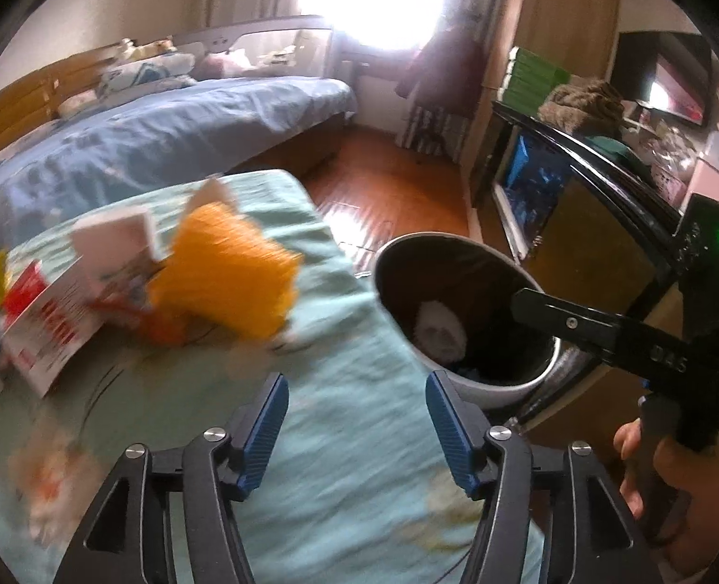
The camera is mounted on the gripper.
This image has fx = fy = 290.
Q: nearer the camera? the surface at <564, 272> or the surface at <150, 340>
Answer in a sentence.
A: The surface at <150, 340> is closest.
Q: nearer the camera? the surface at <378, 51> or the surface at <266, 482>
Answer in a sentence.
A: The surface at <266, 482> is closest.
Q: nearer the camera? the surface at <375, 404> or the surface at <329, 473>
Answer in a sentence.
A: The surface at <329, 473> is closest.
Q: The surface at <378, 51> is how far from the surface at <150, 340>? Answer in a sentence.
A: It comes to 263.3 cm.
Q: Tell me the distance from the viewpoint to the surface at <167, 311>. Answer in a sentence.
A: Its depth is about 14.0 cm.
Q: What is the true 3D distance from the surface at <564, 272> to the surface at <375, 404>? Answer in a sentence.
A: My estimate is 46.6 cm.
Q: How distant is the surface at <167, 311> from the surface at <266, 482>? Answer in a sentence.
A: I'd say 10.7 cm.
